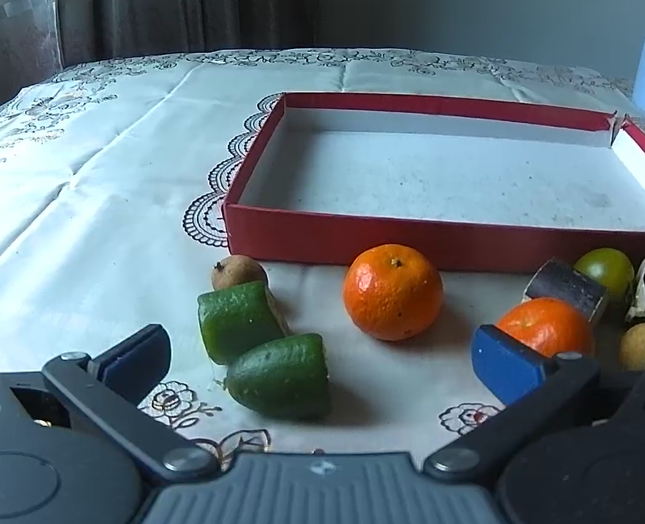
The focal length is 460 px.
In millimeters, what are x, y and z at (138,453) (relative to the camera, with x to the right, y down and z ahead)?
(-29, 31, 65)

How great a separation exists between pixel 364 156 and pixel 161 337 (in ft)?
0.825

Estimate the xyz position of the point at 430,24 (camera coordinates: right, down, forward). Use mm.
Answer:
(307, -664, 1139)

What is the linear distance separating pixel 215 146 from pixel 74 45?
55.5 centimetres

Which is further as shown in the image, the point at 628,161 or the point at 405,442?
the point at 628,161

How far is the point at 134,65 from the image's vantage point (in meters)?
0.603

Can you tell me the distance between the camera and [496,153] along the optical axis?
1.145 ft

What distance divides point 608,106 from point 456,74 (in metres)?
0.212

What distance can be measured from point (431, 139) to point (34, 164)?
35.7 centimetres

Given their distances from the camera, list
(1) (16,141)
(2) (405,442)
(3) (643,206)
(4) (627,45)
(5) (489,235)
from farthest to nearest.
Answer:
(4) (627,45), (1) (16,141), (3) (643,206), (5) (489,235), (2) (405,442)

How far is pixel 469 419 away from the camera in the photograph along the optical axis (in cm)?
16.6

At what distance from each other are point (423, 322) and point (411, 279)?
20 mm

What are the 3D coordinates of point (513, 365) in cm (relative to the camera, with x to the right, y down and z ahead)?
(5.0, 2.8, 11.0)

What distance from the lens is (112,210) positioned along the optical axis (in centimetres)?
29.2

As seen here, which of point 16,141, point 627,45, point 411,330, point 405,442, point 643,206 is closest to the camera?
point 405,442

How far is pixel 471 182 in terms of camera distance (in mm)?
314

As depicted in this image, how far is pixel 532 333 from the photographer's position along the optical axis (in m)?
0.160

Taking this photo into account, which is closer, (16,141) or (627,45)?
(16,141)

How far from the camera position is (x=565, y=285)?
7.33 inches

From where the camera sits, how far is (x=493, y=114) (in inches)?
14.31

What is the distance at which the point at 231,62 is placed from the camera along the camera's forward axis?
1.950ft

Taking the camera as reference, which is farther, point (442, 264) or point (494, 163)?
point (494, 163)

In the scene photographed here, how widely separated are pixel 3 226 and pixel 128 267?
0.422ft
